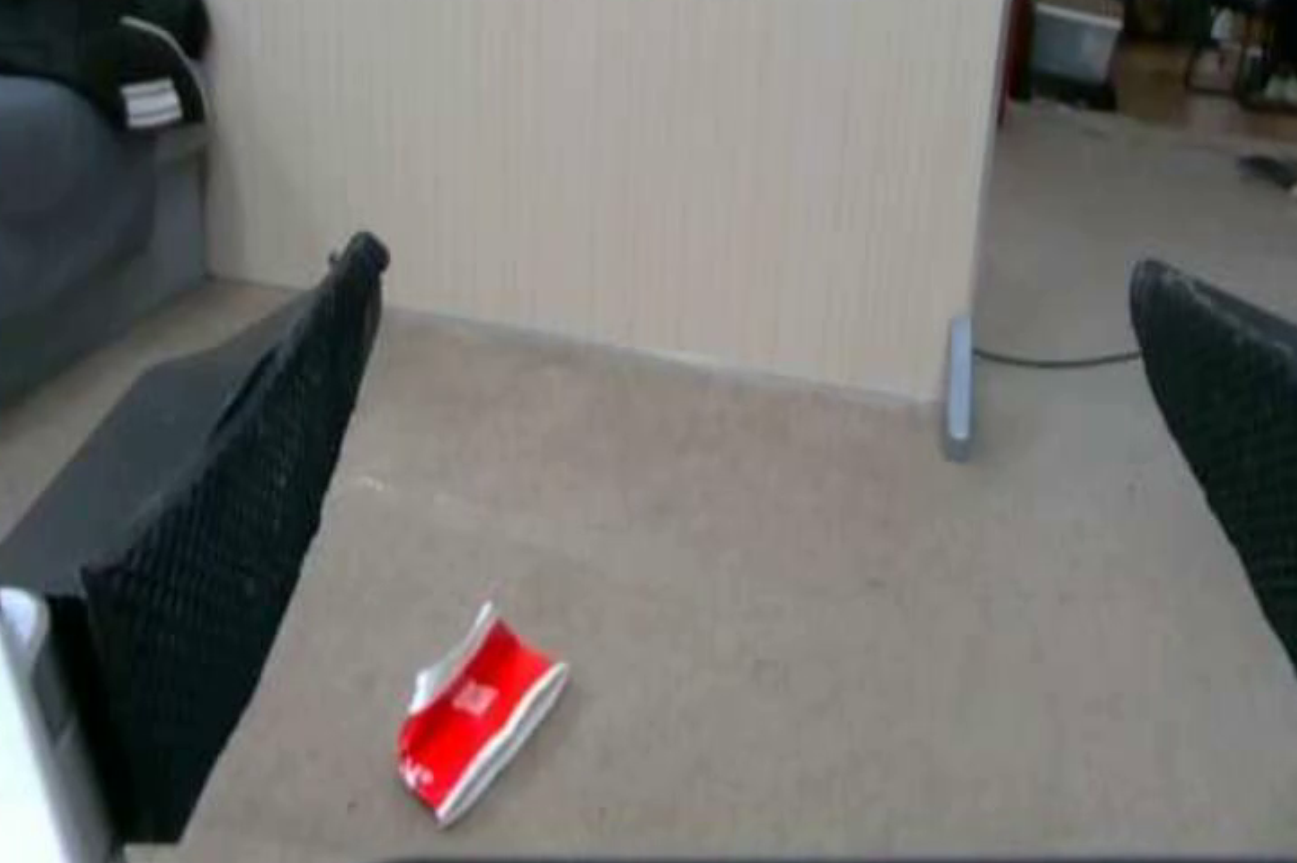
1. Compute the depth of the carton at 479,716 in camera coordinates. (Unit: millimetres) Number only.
718
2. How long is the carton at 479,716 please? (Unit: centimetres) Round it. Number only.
15
